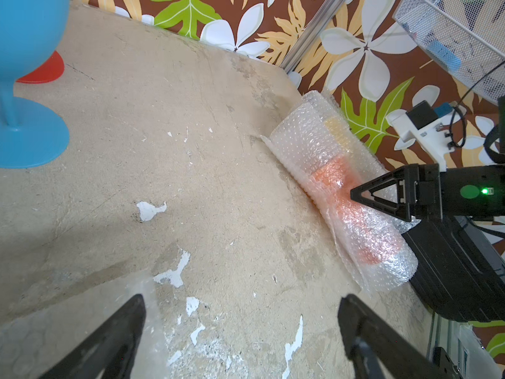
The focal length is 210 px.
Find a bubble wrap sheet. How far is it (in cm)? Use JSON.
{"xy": [329, 161], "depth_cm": 34.9}
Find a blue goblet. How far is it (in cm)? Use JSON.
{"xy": [0, 36], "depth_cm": 10.9}
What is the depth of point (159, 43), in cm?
37.4
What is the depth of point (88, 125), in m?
0.230
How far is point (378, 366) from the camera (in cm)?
8.2
